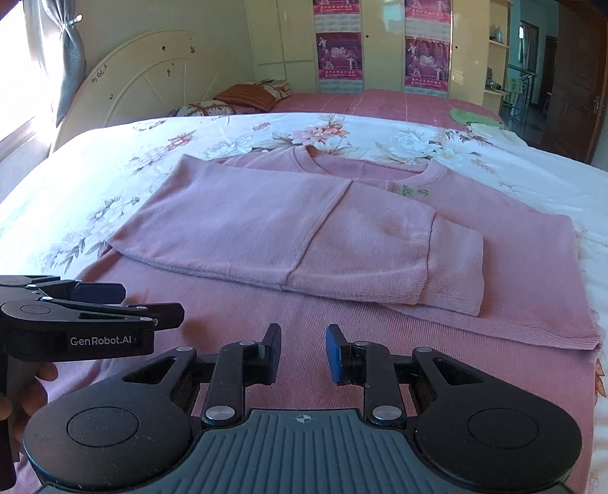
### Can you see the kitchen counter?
No.

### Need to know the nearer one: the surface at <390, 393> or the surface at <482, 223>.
The surface at <390, 393>.

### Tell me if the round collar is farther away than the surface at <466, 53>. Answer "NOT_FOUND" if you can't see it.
No.

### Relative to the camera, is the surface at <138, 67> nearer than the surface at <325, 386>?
No.

